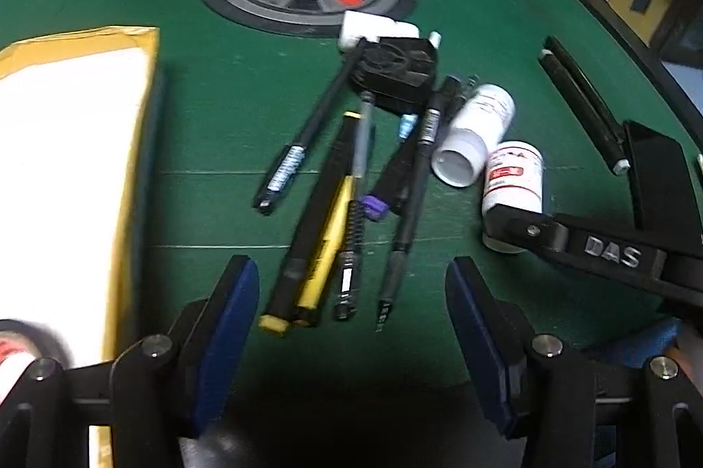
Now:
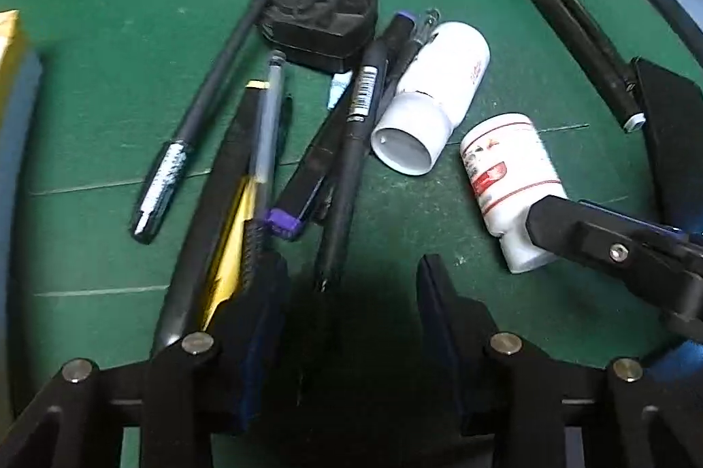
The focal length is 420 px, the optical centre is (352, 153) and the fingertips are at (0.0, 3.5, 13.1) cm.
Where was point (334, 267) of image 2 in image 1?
[408, 240]
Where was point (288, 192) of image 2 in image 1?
[378, 188]
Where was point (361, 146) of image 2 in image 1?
[427, 162]
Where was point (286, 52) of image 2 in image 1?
[372, 94]
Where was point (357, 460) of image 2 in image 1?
[415, 375]
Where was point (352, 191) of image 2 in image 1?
[421, 192]
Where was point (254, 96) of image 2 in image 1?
[351, 122]
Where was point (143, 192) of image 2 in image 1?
[268, 178]
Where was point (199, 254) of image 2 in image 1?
[314, 223]
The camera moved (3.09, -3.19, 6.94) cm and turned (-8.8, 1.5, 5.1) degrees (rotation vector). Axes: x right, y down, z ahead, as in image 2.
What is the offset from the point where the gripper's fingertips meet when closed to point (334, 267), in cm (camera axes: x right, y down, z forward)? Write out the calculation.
Same point in image 1: (408, 240)
Lens distortion: small
With the camera's turn undone = (408, 240) rotated by (8.8, -1.5, -5.1) degrees = (400, 170)
Parallax in y = 170 - 267 = -97 px
Pixels from centre = 170 - 153 = 17 px
Depth = (focal length × move down - pixels from centre × move ahead) / parallax = (420 × (-3.19) - 17 × 6.94) / (-97) = (-1339.8 - 117.98) / (-97) = -1457.78 / (-97) = 15.0 cm
Right of the camera = (x - centre x) × depth / focal length = (334 - 352) × 15.0 / 420 = -0.6 cm
Down from the camera = (y - centre y) × depth / focal length = (267 - 153) × 15.0 / 420 = 4.1 cm
Offset = (right, down, depth) - fingertips = (-0.6, 4.1, 15.0) - (0.0, 3.5, 13.1) = (-0.6, 0.6, 1.9) cm
Is that point where the fingertips would close? no
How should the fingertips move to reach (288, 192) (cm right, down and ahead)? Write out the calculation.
Same point in image 1: (378, 188)
Lens distortion: small
With the camera's turn undone = (378, 188) rotated by (8.8, -1.5, -5.1) degrees = (367, 121)
Parallax in x = 367 - 288 = 79 px
Pixels from centre = 367 - 352 = 15 px
Depth = (focal length × move right - pixels from centre × move ahead) / parallax = (420 × 3.09 - 15 × 6.94) / 79 = (1297.8 - 104.1) / 79 = 1193.7 / 79 = 15.1 cm
Right of the camera = (x - centre x) × depth / focal length = (288 - 352) × 15.1 / 420 = -2.3 cm
Down from the camera = (y - centre y) × depth / focal length = (192 - 153) × 15.1 / 420 = 1.4 cm
Offset = (right, down, depth) - fingertips = (-2.3, 1.4, 15.1) - (0.0, 3.5, 13.1) = (-2.3, -2.1, 2.0) cm
Is that point where the fingertips would close? no
